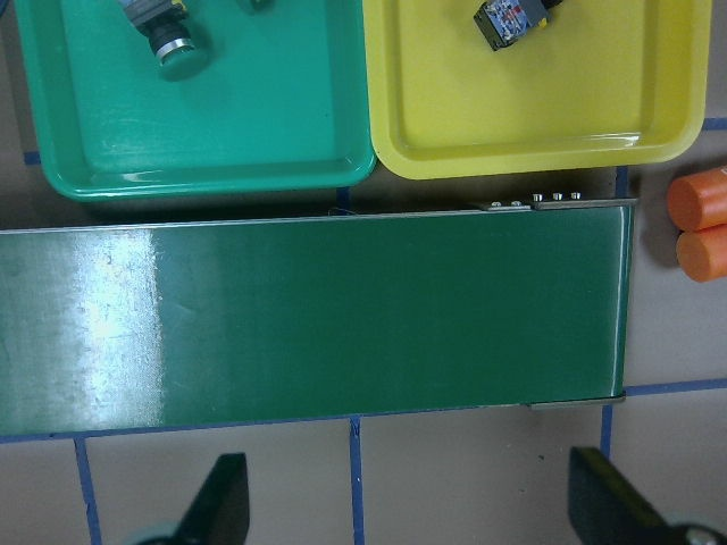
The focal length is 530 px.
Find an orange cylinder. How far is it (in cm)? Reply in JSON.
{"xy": [698, 195], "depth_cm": 42.1}
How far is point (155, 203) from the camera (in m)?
0.425
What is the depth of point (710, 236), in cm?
43.0
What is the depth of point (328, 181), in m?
0.406
